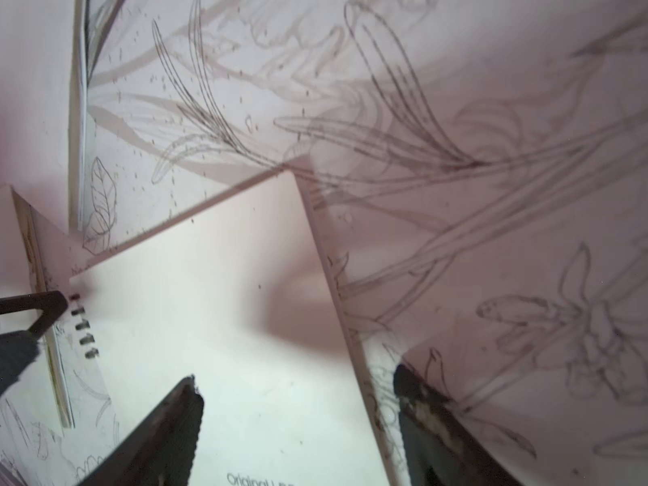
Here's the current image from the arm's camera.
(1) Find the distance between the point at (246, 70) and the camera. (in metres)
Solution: 0.107 m
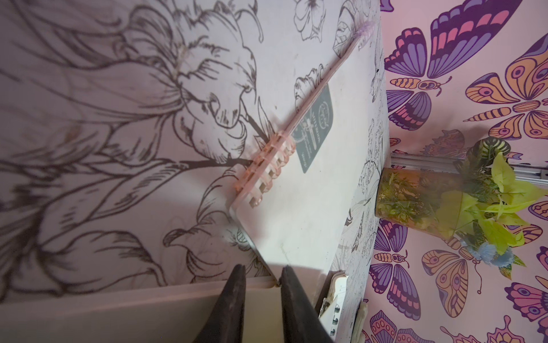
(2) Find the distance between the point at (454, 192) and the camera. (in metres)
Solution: 0.446 m
